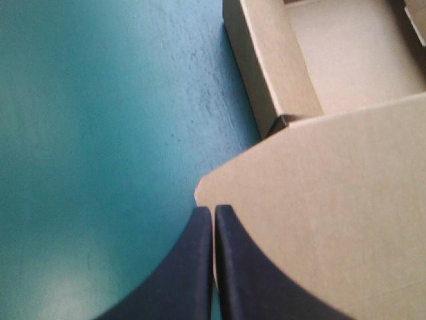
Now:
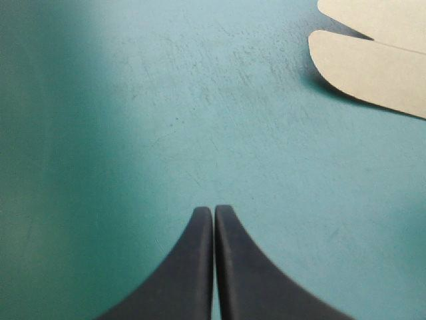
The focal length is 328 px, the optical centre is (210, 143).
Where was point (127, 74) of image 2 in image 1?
[110, 61]
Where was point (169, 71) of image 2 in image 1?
[161, 59]
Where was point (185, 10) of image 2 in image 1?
out of view
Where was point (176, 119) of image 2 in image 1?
[170, 134]
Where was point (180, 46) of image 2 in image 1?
[174, 16]
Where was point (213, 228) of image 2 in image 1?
on the gripper
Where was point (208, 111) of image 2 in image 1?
[207, 124]
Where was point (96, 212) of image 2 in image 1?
[87, 256]
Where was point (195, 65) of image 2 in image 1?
[193, 49]
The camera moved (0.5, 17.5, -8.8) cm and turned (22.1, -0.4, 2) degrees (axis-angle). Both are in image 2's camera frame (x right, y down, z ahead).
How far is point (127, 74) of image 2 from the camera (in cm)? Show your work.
In image 1: (110, 61)
Lens distortion: small
Corrected for the turn = (110, 61) rotated by (-22.1, 0.4, -2) degrees = (114, 193)
Disparity in y = 193 − 74 = 119 px
Pixels from centre = 193 − 143 = 50 px
Depth = (focal length × move down − pixels from centre × move ahead) / disparity = (328 × 17.5 − 50 × (-8.8)) / 119 = (5740 − (-440)) / 119 = 6180 / 119 = 51.9 cm
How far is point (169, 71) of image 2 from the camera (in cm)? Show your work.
In image 1: (161, 59)
Lens distortion: small
Corrected for the turn = (161, 59) rotated by (-22.1, 0.4, -2) degrees = (164, 189)
Disparity in y = 189 − 71 = 118 px
Pixels from centre = 189 − 143 = 46 px
Depth = (focal length × move down − pixels from centre × move ahead) / disparity = (328 × 17.5 − 46 × (-8.8)) / 118 = (5740 − (-404.8)) / 118 = 6144.8 / 118 = 52.1 cm
